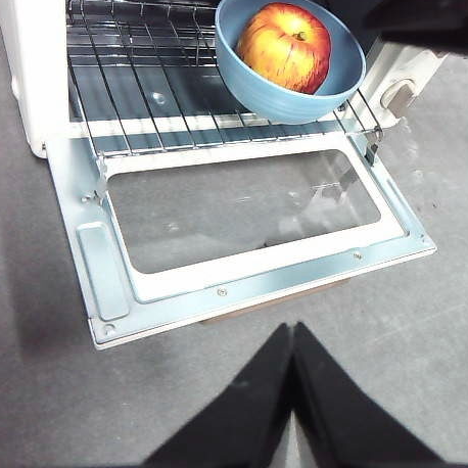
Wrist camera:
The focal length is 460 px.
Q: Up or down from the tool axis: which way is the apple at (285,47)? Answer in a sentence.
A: In the gripper's frame, the vertical direction toward the apple at (285,47) is up.
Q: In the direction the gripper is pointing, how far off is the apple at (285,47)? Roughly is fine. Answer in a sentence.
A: Moving straight along its axis, the tool tip reaches the level of the apple at (285,47) after 25 centimetres.
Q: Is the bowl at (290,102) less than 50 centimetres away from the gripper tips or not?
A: Yes.
